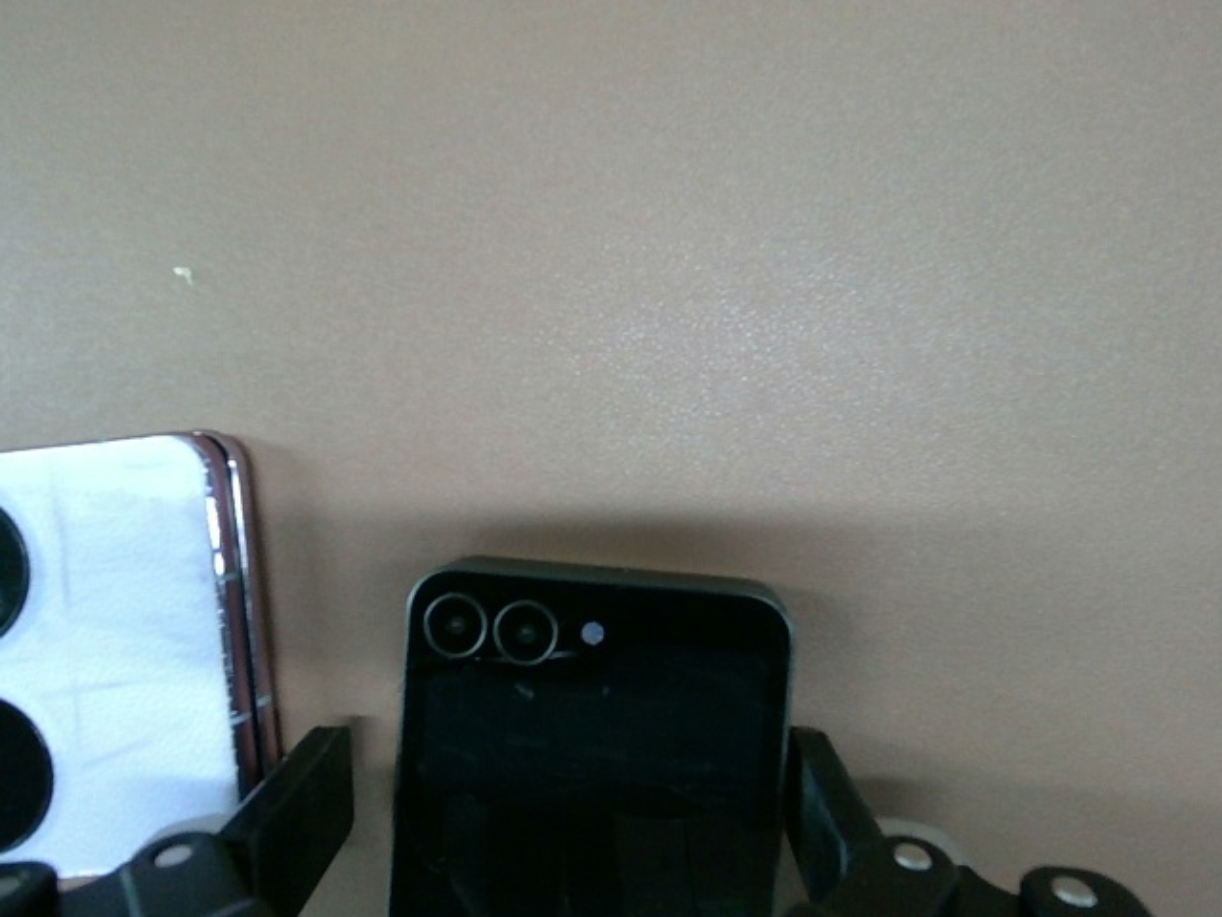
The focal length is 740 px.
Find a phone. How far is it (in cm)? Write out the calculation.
Position in the image: (596, 711)
Edges: (401, 734), (783, 757)
Span in pixels = sqrt((783 - 401)**2 + (757 - 734)**2) = 383 px
True span ~ 6.8 cm
Depth = focal length * true span / span in pixels = 740 * 6.8 / 383 = 13.1 cm
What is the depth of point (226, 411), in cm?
15.5
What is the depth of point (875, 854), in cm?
10.5
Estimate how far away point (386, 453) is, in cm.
15.1
